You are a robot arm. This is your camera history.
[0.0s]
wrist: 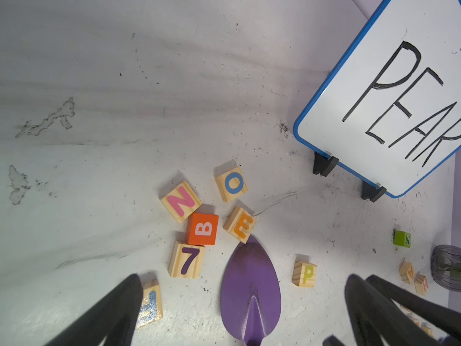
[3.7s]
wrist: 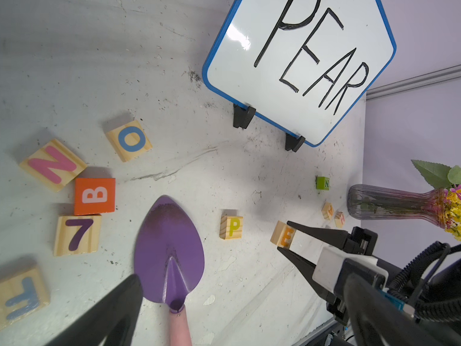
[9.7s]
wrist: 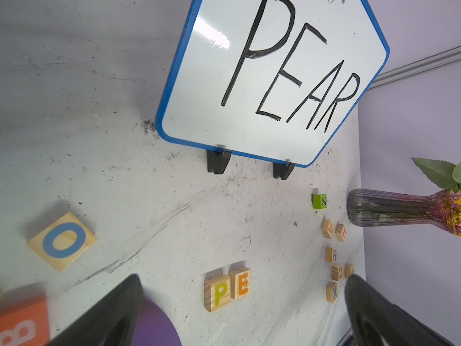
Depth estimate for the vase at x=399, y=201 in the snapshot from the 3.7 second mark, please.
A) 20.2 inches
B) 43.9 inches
A)

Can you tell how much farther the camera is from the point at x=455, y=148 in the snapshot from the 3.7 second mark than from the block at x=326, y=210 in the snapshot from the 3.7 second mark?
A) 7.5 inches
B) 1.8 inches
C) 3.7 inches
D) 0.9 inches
C)

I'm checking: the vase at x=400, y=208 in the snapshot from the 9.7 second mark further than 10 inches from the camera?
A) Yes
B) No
A)

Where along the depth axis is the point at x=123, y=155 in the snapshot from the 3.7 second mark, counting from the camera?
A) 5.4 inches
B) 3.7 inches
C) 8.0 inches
C)

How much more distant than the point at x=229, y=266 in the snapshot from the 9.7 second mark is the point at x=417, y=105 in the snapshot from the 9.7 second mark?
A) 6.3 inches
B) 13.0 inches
B)

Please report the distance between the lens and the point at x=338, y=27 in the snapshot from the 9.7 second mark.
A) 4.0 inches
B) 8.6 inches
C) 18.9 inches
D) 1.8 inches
B)

